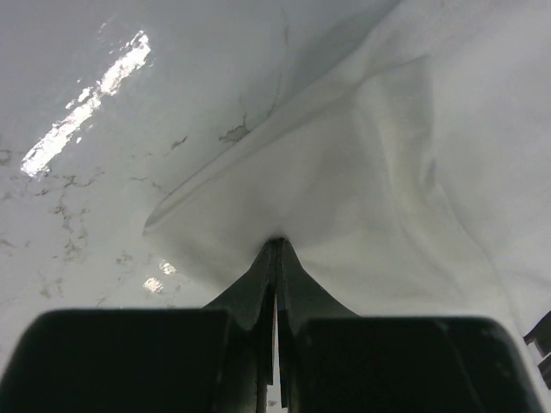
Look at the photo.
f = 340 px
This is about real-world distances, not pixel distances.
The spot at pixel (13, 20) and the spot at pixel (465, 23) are 0.16 m apart.
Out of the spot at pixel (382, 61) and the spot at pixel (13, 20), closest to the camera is the spot at pixel (13, 20).
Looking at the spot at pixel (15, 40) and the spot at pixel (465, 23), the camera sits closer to the spot at pixel (15, 40).
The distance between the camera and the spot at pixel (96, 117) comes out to 0.12 m.
